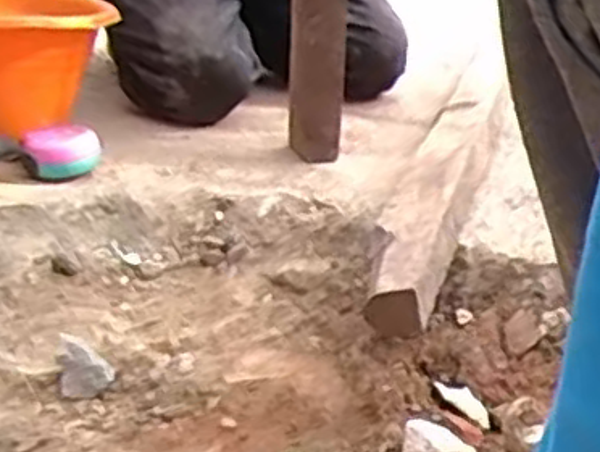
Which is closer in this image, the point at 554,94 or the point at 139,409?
the point at 554,94

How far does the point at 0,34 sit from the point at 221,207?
0.982 ft

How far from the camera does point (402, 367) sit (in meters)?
0.849

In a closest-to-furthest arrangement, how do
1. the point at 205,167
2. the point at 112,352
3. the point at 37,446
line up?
the point at 37,446, the point at 112,352, the point at 205,167

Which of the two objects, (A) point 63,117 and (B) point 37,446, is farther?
(A) point 63,117

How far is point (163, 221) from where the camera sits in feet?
3.281

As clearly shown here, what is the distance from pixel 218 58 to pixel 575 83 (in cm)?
76.9

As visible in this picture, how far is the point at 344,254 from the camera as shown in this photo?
3.172 feet

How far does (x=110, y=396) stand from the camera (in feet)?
2.703

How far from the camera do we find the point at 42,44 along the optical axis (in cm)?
103.5

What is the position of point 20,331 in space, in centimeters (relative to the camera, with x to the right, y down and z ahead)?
(-26.1, 9.9, 88.1)

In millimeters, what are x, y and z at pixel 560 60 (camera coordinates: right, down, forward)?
(117, -74, 436)

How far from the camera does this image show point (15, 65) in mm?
1065

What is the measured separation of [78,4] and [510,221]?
594 millimetres

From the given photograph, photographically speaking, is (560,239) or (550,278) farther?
(550,278)

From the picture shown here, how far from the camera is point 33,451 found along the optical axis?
76.2 centimetres

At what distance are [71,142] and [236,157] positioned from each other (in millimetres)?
208

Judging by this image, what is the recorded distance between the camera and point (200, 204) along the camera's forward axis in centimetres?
101.4

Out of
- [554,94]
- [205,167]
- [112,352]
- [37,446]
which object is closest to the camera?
[554,94]

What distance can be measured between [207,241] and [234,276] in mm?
54

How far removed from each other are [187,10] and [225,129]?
6.15 inches

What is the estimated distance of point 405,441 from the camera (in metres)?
0.743

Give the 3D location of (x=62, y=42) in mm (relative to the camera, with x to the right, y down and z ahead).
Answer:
(-265, -204, 1061)
